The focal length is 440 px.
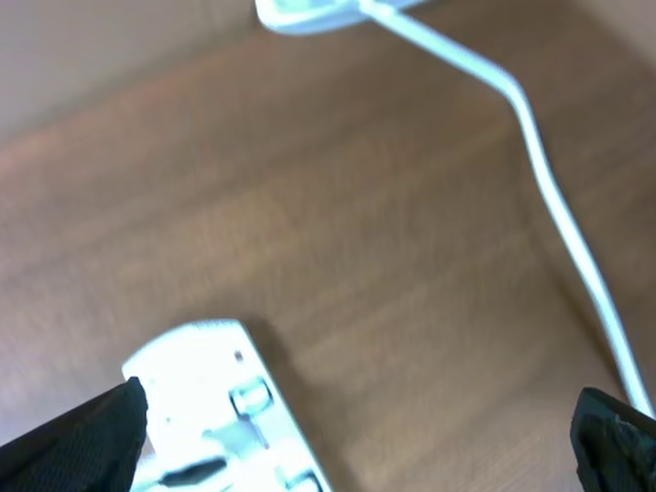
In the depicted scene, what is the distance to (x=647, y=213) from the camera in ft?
0.942

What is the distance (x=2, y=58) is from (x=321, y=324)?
0.878ft

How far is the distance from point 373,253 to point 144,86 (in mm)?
224

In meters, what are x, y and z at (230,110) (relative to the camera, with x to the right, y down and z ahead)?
(-0.073, -0.103, 0.340)

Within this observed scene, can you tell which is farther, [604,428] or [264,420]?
[264,420]

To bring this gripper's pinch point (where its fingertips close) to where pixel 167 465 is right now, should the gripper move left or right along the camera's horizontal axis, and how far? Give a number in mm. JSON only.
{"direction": "left", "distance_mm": 85}

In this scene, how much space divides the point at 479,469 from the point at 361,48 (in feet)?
1.019

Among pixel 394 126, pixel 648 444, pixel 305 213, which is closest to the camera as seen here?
pixel 648 444

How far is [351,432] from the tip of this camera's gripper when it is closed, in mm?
166

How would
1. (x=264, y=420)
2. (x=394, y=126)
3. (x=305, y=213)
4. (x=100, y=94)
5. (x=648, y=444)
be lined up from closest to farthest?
1. (x=648, y=444)
2. (x=264, y=420)
3. (x=305, y=213)
4. (x=394, y=126)
5. (x=100, y=94)

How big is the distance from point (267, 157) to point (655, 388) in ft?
0.941

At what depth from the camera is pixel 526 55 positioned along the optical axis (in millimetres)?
347

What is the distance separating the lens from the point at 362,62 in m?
0.350

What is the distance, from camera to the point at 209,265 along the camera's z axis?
292 millimetres

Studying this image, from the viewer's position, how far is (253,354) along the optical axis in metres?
0.246

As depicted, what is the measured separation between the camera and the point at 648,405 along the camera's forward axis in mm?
238

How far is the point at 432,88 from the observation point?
33.7cm

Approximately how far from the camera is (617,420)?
76 mm

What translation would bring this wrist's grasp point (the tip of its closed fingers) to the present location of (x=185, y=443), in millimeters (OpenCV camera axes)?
(-77, 63, 130)

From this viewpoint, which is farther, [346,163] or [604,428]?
[346,163]

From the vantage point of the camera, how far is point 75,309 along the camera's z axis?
28.6 centimetres

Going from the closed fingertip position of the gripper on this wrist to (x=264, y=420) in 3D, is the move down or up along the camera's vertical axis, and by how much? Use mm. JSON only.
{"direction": "down", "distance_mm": 54}

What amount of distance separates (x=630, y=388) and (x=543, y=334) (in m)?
0.055

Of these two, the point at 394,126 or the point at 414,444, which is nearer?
the point at 414,444

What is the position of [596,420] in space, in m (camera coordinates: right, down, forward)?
(0.053, 0.034, 0.083)

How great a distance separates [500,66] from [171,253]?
28.6cm

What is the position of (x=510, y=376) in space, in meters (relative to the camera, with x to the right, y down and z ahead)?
(0.106, 0.076, 0.251)
